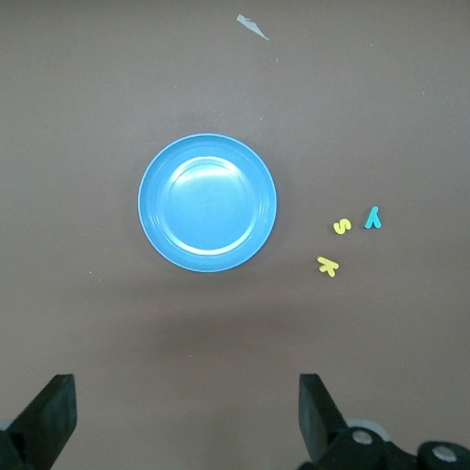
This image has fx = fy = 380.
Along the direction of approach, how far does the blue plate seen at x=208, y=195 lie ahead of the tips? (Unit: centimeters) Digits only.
40.3
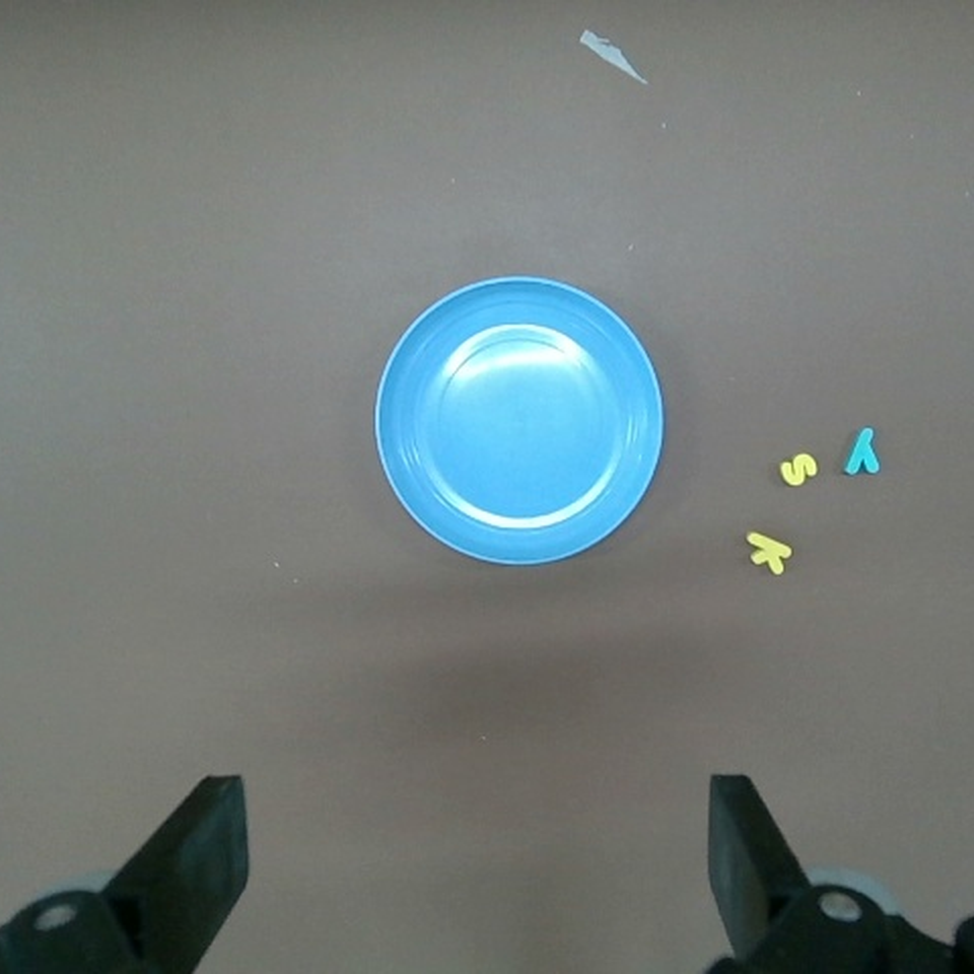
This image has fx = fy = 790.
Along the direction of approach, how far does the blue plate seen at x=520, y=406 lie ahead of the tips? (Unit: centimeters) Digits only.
40.3
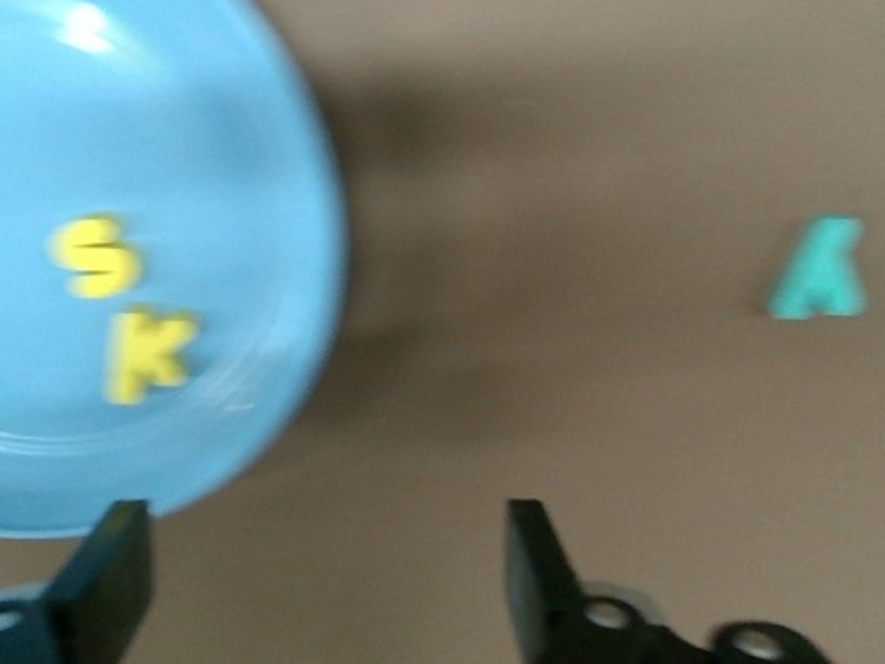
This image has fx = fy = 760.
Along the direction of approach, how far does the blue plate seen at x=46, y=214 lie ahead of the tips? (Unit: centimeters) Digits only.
6.5
